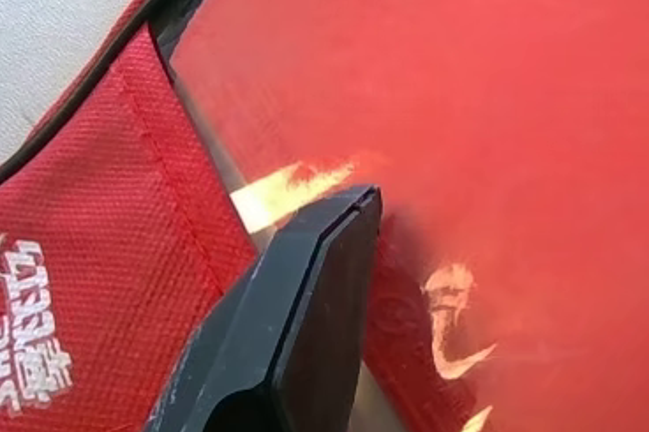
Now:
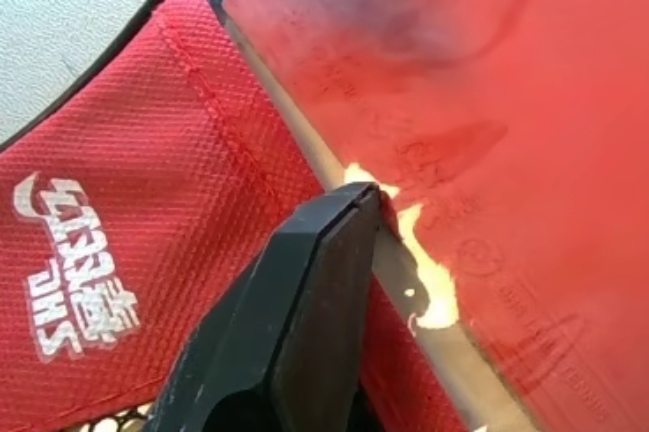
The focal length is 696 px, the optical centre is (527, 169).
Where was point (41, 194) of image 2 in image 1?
[5, 254]
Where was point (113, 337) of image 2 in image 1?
[48, 397]
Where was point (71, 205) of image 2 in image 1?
[28, 265]
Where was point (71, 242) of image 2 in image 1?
[22, 300]
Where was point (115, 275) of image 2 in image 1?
[54, 336]
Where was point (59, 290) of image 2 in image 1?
[6, 348]
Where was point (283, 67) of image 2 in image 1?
[238, 135]
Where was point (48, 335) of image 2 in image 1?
out of view
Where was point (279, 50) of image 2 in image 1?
[237, 117]
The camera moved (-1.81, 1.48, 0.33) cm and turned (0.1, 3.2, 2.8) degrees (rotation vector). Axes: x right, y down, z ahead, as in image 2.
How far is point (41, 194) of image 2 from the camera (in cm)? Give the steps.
In image 1: (5, 254)
Lens distortion: too large to triangulate
Estimated depth ≈ 10.9 cm
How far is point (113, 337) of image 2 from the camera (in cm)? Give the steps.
In image 1: (48, 397)
Lens distortion: too large to triangulate
Estimated depth ≈ 9.8 cm
